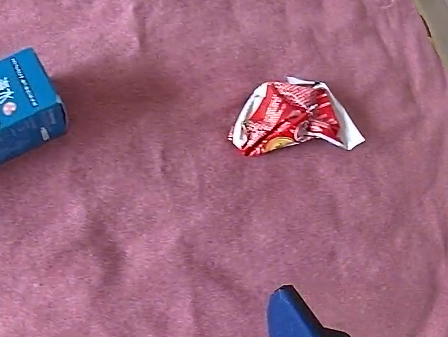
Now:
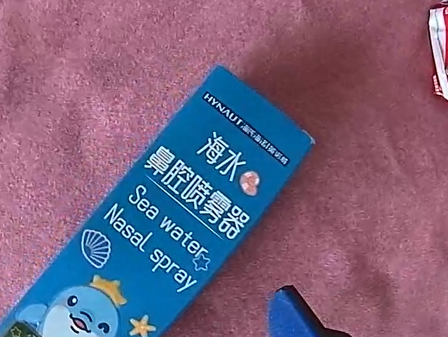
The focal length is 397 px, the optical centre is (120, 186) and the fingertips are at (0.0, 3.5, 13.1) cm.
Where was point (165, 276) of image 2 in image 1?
out of view
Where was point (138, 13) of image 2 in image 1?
[30, 20]
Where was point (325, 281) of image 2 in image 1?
[64, 225]
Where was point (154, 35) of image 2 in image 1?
[32, 36]
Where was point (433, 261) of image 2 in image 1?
[171, 262]
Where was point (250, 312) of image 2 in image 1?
[3, 219]
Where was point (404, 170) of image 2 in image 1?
[165, 178]
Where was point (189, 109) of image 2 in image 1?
[1, 63]
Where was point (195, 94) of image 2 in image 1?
[8, 57]
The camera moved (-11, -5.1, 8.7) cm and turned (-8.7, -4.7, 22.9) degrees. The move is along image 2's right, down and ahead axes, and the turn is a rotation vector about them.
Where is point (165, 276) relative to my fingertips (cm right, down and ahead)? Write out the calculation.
In image 1: out of view, so can't triangulate
Depth by eye ≈ 13.1 cm
Right of the camera = (x - centre x) · depth / focal length = (165 - 120) · 13.1 / 397 = 1.5 cm
Down from the camera = (y - centre y) · depth / focal length = (276 - 186) · 13.1 / 397 = 3.0 cm
Offset = (right, down, depth) - fingertips = (1.5, 3.0, 13.1) - (0.0, 3.5, 13.1) = (1.5, -0.5, 0.0) cm
Between the fingers? yes
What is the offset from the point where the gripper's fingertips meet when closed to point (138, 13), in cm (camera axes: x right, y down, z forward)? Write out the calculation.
In image 1: (30, 20)
Lens distortion: too large to triangulate
Depth by eye ≈ 18.4 cm
Right of the camera ≈ 0.9 cm
Down from the camera ≈ -8.6 cm
Offset = (right, down, depth) - fingertips = (0.9, -8.6, 18.4) - (0.0, 3.5, 13.1) = (0.9, -12.1, 5.3) cm
Between the fingers? no
